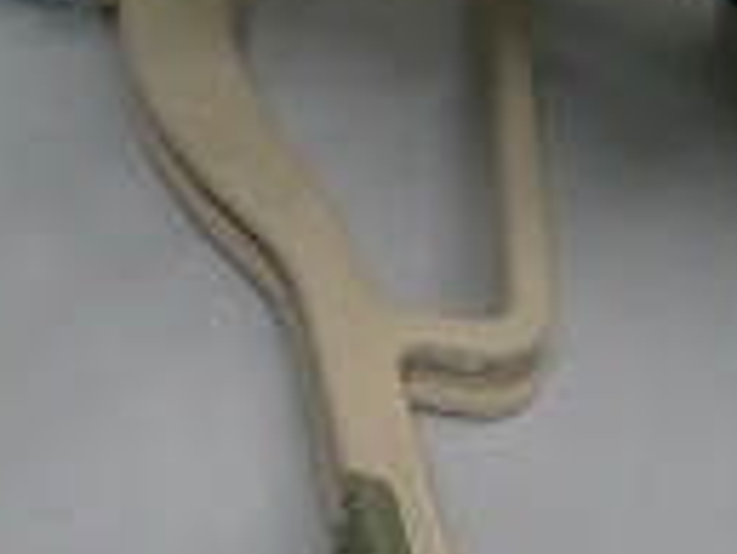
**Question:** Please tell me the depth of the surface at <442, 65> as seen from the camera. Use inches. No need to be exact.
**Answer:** 9 inches

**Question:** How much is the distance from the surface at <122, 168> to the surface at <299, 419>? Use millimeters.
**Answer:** 52 millimeters

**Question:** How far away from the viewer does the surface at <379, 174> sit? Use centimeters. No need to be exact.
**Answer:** 20 centimeters

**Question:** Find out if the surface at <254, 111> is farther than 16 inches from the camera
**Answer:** No

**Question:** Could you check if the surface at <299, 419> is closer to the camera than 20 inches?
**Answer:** Yes

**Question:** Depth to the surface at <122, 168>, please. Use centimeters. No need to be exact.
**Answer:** 19 centimeters

